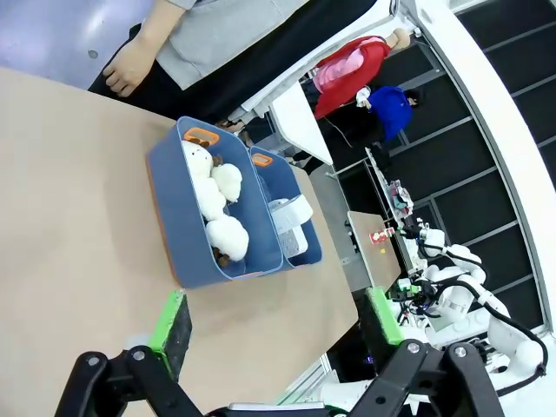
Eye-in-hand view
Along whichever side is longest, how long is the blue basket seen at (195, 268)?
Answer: 12.0 in.
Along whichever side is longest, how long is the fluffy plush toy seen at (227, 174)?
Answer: 2.7 in.
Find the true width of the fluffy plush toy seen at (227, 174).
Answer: The fluffy plush toy seen at (227, 174): about 1.9 in.
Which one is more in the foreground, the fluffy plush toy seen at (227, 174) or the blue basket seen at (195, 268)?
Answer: The blue basket is nearer.
